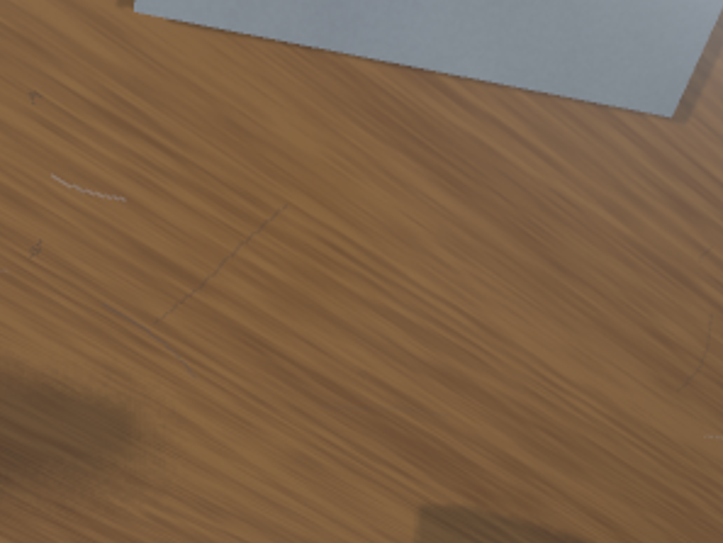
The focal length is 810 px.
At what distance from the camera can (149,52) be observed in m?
0.12

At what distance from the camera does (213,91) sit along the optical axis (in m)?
0.12

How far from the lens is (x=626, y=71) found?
0.387 feet

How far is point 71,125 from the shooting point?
0.395ft

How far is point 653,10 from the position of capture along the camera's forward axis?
0.11 m
